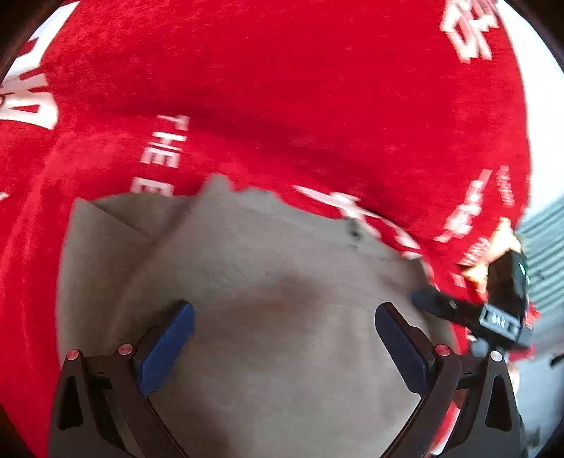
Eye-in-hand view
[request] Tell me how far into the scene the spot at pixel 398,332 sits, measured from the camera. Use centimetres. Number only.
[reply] 8.5
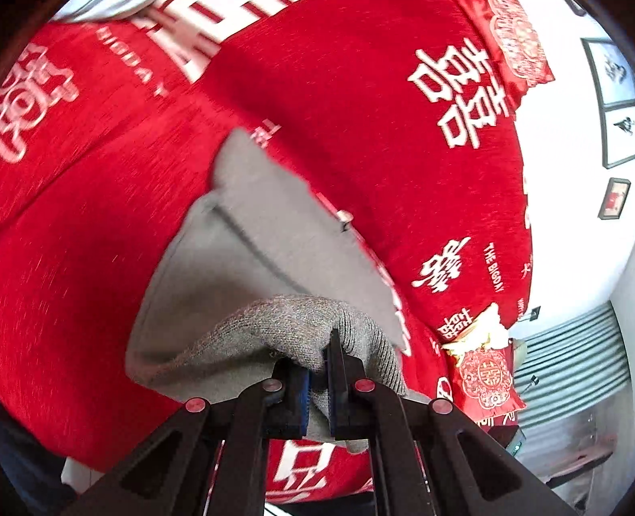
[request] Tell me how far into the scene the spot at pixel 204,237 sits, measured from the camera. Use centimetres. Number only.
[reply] 20.2
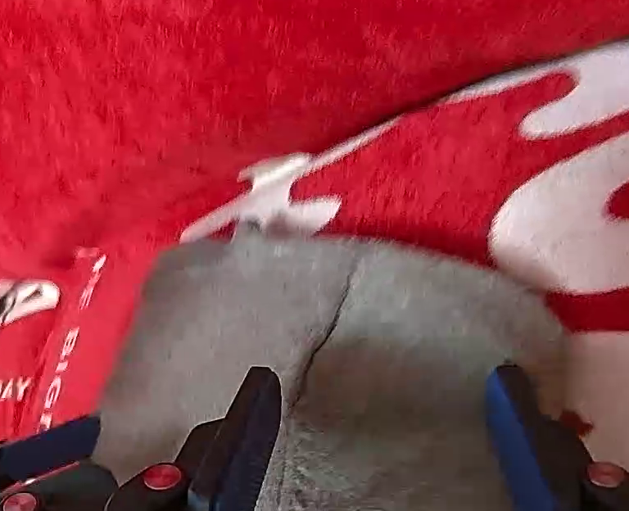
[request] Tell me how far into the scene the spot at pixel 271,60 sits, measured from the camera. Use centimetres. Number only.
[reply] 19.0
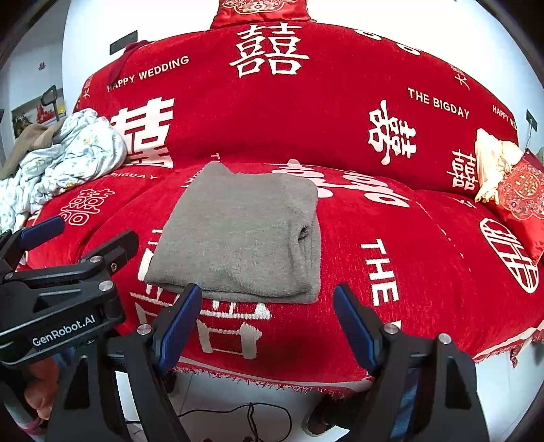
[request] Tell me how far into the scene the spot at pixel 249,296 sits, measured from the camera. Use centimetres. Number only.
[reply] 23.1
